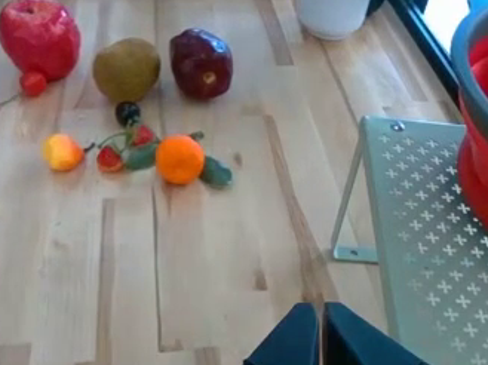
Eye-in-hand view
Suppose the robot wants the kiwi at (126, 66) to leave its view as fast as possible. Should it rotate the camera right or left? right
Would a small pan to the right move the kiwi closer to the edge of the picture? yes
